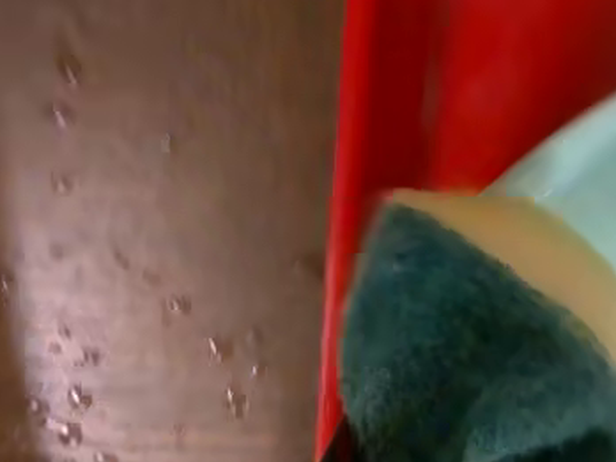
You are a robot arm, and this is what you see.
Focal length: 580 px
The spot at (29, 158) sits 12.5 cm from the camera.
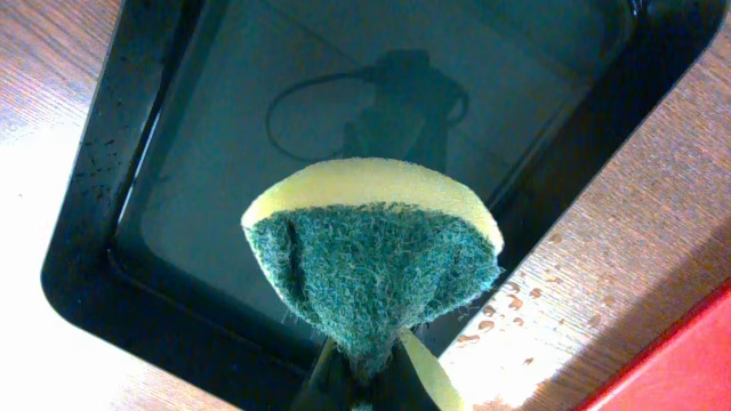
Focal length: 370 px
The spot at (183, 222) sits 20.7 cm from the camera.
